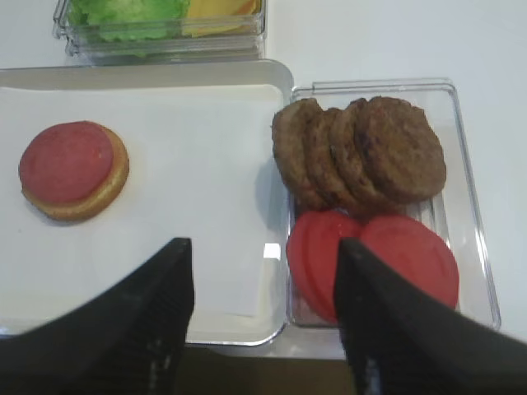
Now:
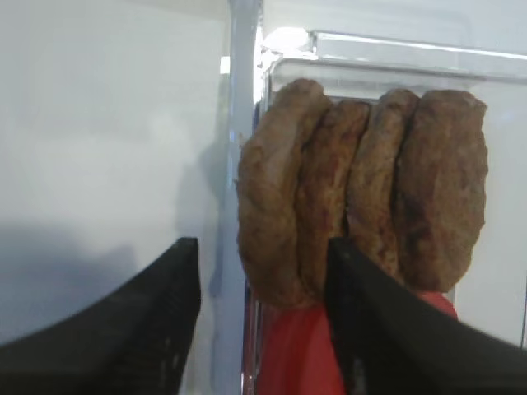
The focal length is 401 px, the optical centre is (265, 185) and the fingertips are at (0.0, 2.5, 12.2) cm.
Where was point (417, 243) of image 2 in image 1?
[369, 152]
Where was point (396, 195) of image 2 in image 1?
[355, 133]
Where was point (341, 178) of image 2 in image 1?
[324, 128]
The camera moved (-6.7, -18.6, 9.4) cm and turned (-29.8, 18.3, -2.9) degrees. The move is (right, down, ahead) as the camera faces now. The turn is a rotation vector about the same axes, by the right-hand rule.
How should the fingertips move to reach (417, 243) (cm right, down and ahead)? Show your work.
Same point in image 1: (369, 152)
Lens distortion: small
Corrected for the turn = (369, 152) rotated by (29.8, -18.3, 2.9) degrees = (251, -83)
Disparity in y = -83 − 243 = -326 px
Pixels from centre = -83 − 185 = -268 px
Depth = (focal length × move down − pixels from centre × move ahead) / disparity = (401 × (-18.6) − (-268) × 9.4) / (-326) = (-7458.6 − (-2519.2)) / (-326) = -4939.4 / (-326) = 15.2 cm
Right of the camera = (x − centre x) × depth / focal length = (417 − 265) × 15.2 / 401 = 5.8 cm
Down from the camera = (y − centre y) × depth / focal length = (243 − 185) × 15.2 / 401 = 2.2 cm
Offset = (right, down, depth) − fingertips = (5.8, 2.2, 15.2) − (0.0, 2.5, 12.2) = (5.8, -0.3, 3.0) cm
If I closed now, would that point be between the fingertips? no
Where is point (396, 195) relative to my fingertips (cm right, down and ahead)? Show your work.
Same point in image 1: (355, 133)
Lens distortion: small
Corrected for the turn = (355, 133) rotated by (29.8, -18.3, 2.9) degrees = (237, -114)
Disparity in y = -114 − 195 = -309 px
Pixels from centre = -114 − 185 = -299 px
Depth = (focal length × move down − pixels from centre × move ahead) / disparity = (401 × (-18.6) − (-299) × 9.4) / (-309) = (-7458.6 − (-2810.6)) / (-309) = -4648 / (-309) = 15.0 cm
Right of the camera = (x − centre x) × depth / focal length = (396 − 265) × 15.0 / 401 = 4.9 cm
Down from the camera = (y − centre y) × depth / focal length = (195 − 185) × 15.0 / 401 = 0.4 cm
Offset = (right, down, depth) − fingertips = (4.9, 0.4, 15.0) − (0.0, 2.5, 12.2) = (4.9, -2.1, 2.8) cm
If I closed now, would that point be between the fingertips? no
